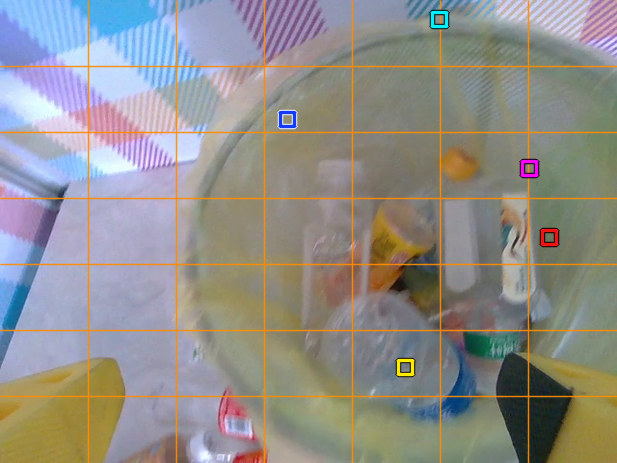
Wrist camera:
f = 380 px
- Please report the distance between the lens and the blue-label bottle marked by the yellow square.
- 0.213 m
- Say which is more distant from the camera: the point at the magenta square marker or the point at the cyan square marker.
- the point at the magenta square marker
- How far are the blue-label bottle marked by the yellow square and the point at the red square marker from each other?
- 0.158 m
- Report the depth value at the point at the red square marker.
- 0.278 m
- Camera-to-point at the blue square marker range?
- 0.286 m
